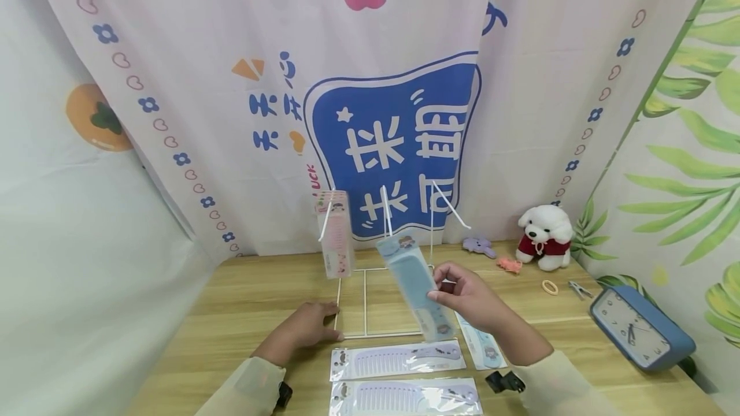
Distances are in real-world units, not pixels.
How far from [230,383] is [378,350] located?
26.6cm

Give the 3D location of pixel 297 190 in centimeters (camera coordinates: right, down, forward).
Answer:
(-19.8, -4.8, 68.1)

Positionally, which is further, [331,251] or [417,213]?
[417,213]

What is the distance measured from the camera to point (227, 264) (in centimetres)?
80.6

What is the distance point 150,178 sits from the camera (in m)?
0.620

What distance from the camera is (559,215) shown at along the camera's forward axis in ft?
2.163

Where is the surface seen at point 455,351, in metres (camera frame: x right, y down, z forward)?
(0.152, 0.316, 0.553)

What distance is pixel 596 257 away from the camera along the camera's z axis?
70.0 centimetres

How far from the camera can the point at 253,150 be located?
0.615 metres

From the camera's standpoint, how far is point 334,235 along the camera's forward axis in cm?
61.9

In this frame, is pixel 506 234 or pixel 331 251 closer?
pixel 331 251

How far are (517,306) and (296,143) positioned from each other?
0.658 m

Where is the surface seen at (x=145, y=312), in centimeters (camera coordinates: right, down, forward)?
(-47.3, 23.4, 56.4)

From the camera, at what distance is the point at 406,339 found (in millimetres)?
577

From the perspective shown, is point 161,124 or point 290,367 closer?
point 290,367

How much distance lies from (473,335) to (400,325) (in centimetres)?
15.3

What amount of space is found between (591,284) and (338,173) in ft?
2.234

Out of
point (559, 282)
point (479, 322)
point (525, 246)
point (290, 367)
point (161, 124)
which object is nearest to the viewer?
point (479, 322)

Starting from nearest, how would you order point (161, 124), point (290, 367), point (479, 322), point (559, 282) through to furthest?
point (479, 322), point (290, 367), point (161, 124), point (559, 282)

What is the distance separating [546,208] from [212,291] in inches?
33.82

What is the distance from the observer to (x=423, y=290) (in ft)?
1.504

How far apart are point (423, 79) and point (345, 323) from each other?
588 mm

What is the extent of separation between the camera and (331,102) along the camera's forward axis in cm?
52.6
